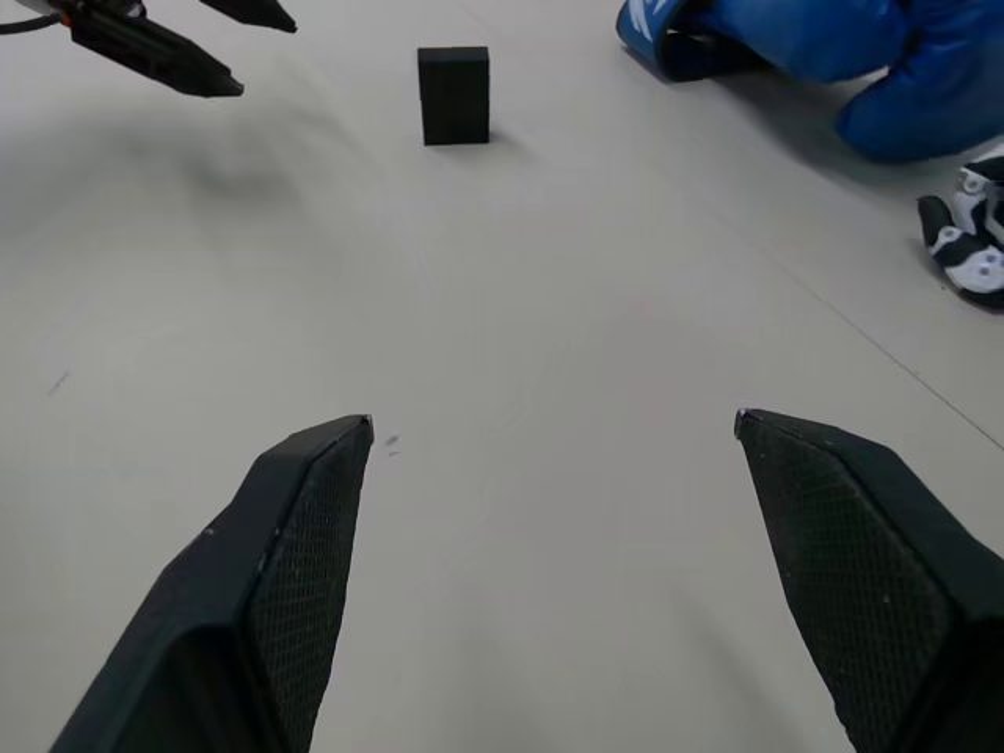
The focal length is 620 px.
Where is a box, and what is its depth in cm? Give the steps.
Location: (457, 94)
Edge pixels: (419, 96), (488, 96)
Span in pixels = 488 - 419 = 69 px
Actual span ~ 4.0 cm
Distance = focal length * actual span / span in pixels = 620 * 4.0 / 69 = 35.9 cm
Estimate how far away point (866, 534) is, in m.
0.068
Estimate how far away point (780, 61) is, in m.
0.344
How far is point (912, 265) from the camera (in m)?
0.313
